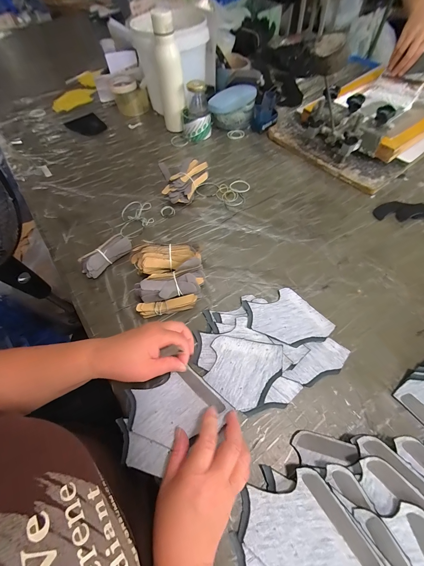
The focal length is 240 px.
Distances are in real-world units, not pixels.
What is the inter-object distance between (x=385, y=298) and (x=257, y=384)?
0.889 feet

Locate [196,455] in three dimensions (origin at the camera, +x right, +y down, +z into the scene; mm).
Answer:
(-16, 182, 254)

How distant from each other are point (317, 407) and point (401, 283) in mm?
272

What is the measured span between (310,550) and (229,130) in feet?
2.859

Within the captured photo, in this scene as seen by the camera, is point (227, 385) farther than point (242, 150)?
No

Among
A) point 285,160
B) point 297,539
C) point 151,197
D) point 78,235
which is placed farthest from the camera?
point 285,160

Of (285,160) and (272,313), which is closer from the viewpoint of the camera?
(272,313)

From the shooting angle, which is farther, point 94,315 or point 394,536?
point 94,315

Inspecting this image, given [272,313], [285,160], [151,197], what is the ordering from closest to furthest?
[272,313] → [151,197] → [285,160]

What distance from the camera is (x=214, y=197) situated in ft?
1.873

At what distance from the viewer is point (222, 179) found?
61.0 centimetres

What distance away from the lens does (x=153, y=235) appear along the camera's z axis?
512 millimetres

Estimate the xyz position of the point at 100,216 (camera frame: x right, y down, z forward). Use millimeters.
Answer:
(-252, -150, 542)

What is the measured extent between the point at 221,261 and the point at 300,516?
1.217 ft

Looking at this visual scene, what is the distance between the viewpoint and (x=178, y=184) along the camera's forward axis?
0.529 meters

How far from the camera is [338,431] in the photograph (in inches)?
12.48

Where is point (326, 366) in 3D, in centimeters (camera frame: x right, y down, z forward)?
(17.0, 12.5, 35.8)

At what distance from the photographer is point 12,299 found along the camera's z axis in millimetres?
839

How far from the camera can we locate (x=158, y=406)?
1.082ft

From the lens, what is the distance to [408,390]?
12.96 inches

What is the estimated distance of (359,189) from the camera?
56.2 centimetres

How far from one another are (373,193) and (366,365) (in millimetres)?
403

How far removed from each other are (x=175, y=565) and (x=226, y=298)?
0.317 metres
